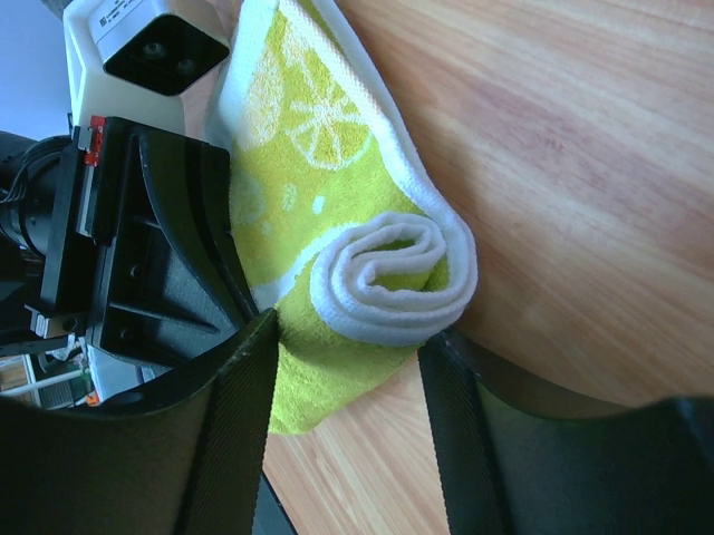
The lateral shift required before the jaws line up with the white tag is 9.6 cm left.
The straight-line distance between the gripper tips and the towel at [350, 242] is 4.0 cm.
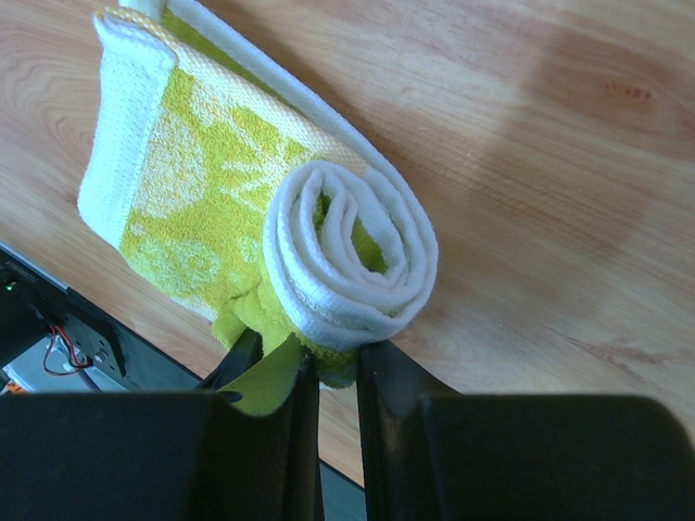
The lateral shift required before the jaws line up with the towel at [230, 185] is 3.5 cm left.
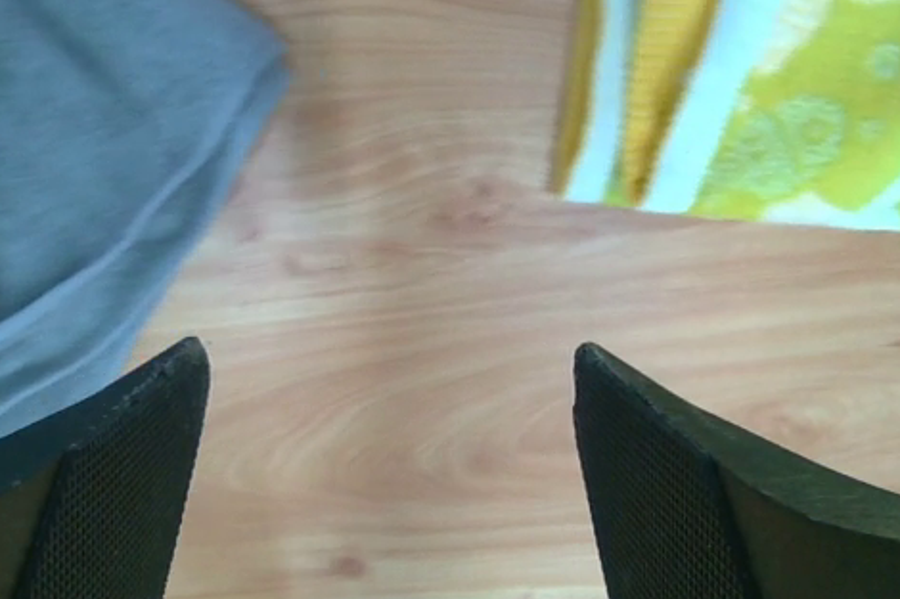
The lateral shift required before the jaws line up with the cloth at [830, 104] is 15.0 cm right.
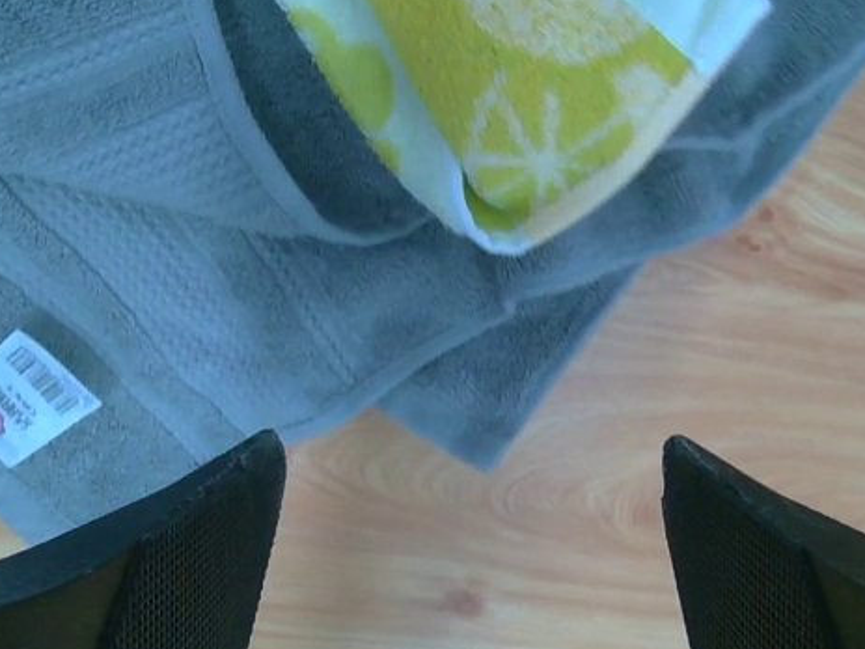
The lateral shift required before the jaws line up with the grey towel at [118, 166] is 8.4 cm left.
